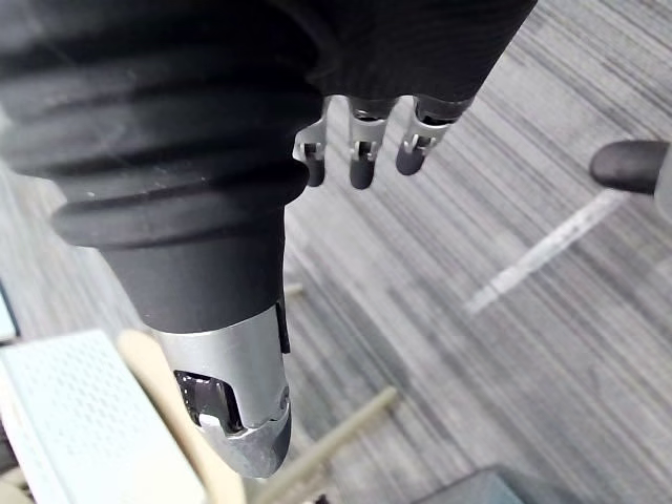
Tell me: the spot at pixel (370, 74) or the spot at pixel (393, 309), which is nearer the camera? spot at pixel (370, 74)
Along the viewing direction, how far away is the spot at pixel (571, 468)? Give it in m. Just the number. 0.531
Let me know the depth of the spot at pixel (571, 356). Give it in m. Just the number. 0.516
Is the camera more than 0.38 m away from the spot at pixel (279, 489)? Yes
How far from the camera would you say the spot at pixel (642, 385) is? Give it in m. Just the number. 0.465
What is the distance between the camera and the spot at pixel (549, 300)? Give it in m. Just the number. 0.528
